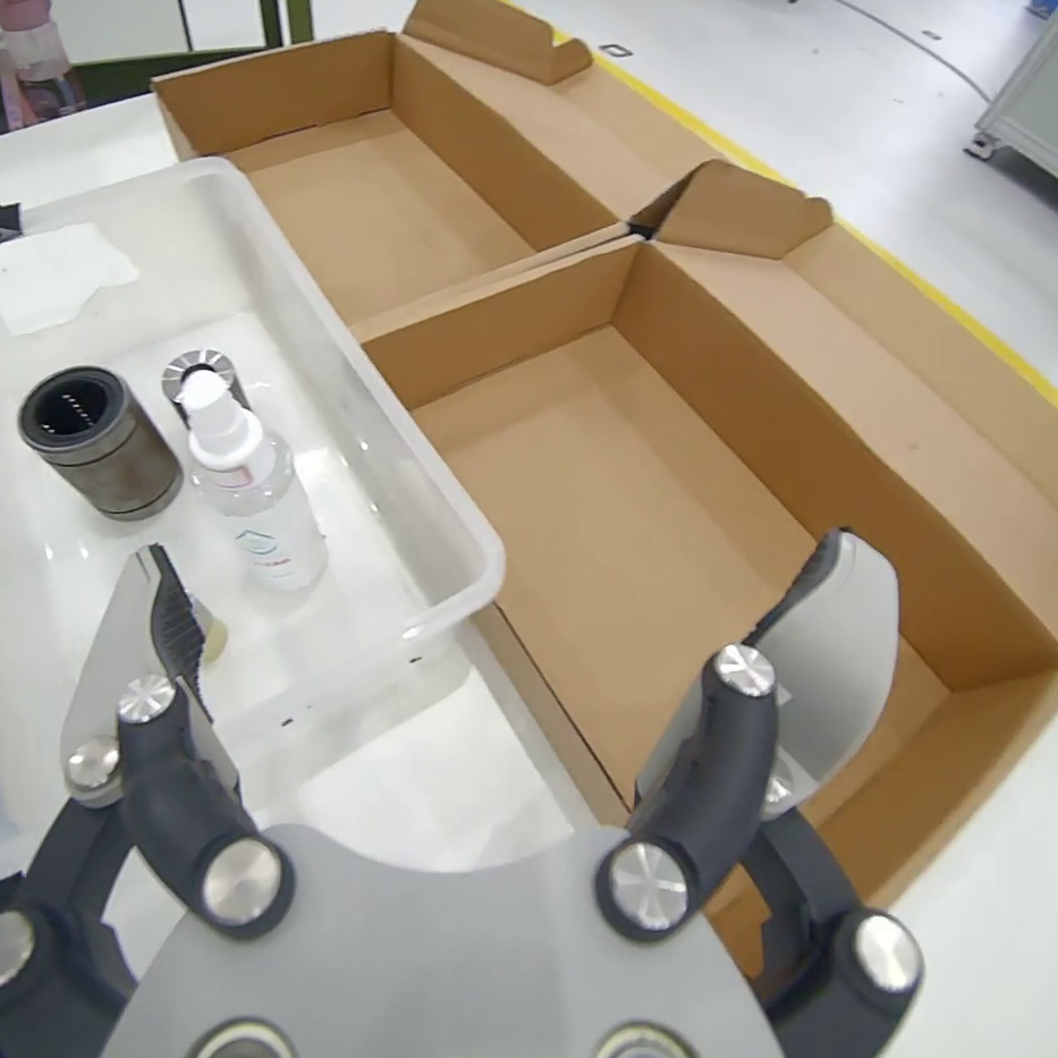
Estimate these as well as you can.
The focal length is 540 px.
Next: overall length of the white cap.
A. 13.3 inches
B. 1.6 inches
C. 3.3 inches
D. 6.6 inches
B. 1.6 inches
